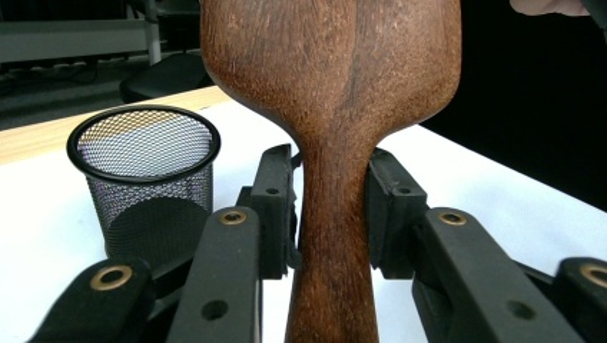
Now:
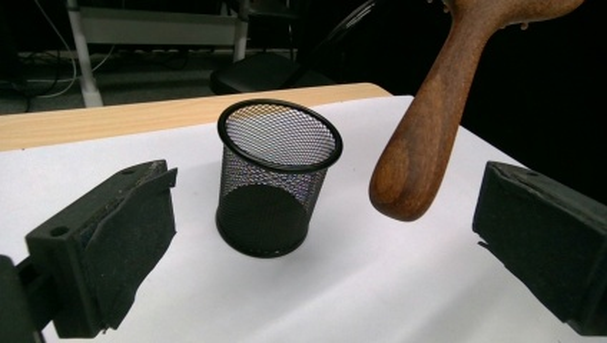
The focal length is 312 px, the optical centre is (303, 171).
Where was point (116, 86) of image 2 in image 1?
[14, 111]
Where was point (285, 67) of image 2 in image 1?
[202, 67]
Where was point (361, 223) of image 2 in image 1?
hidden
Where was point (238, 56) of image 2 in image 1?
[154, 61]
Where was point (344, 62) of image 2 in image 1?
hidden
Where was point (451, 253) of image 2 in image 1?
hidden
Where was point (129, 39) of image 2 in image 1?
[17, 55]
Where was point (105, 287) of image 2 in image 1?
on the gripper
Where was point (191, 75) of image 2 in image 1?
[105, 87]
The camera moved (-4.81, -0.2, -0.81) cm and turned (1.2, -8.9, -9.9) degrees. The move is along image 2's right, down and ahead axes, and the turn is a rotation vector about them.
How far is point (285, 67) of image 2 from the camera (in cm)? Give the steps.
In image 1: (202, 67)
Lens distortion: small
With the camera's turn undone = (202, 67) rotated by (-1.2, 8.9, 9.9) degrees = (271, 66)
Disparity in x = 271 - 285 = -14 px
Pixels from centre = 271 - 303 = -32 px
Depth = (focal length * move right - pixels from centre * move ahead) / disparity = (312 * (-4.81) - (-32) * (-0.81)) / (-14) = (-1500.72 - 25.92) / (-14) = -1526.64 / (-14) = 109.0 cm
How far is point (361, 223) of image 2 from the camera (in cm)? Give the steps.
In image 1: hidden, so can't triangulate
Estimated depth ~ 30.9 cm
